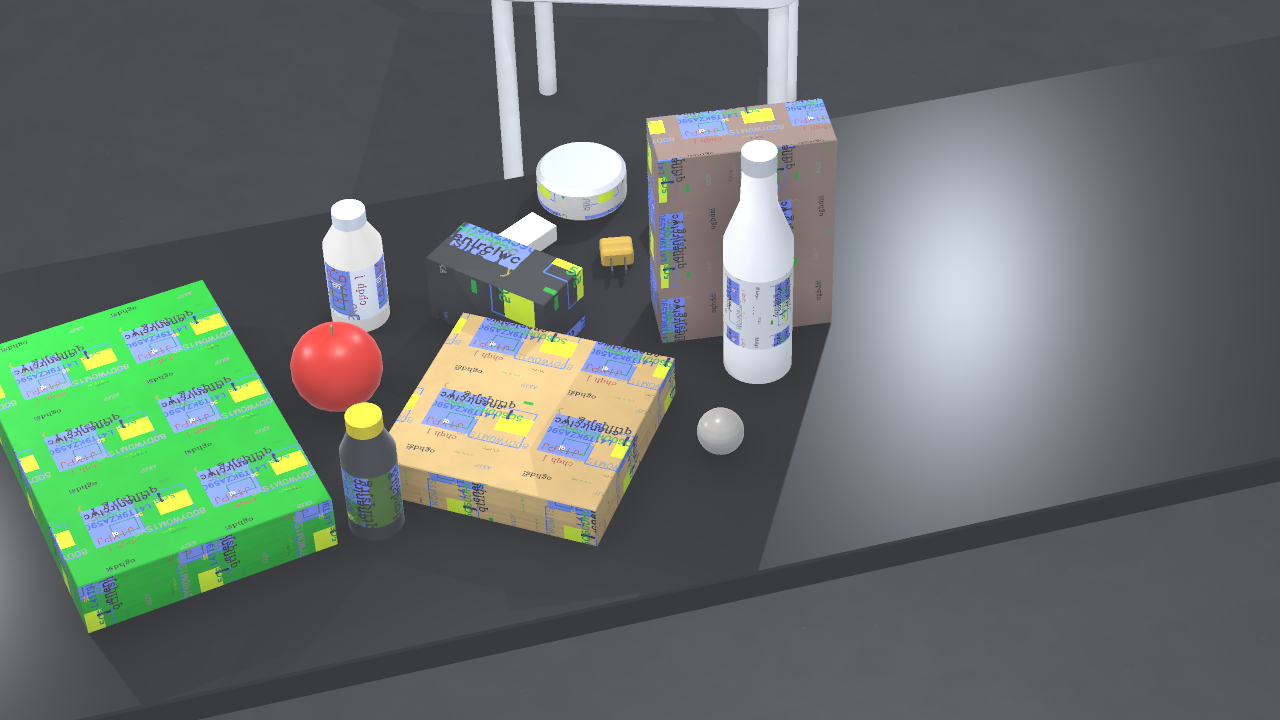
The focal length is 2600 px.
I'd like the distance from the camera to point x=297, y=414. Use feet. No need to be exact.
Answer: 7
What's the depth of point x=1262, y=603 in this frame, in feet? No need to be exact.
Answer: 11
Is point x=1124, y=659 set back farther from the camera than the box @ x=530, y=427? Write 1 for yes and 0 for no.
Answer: 1
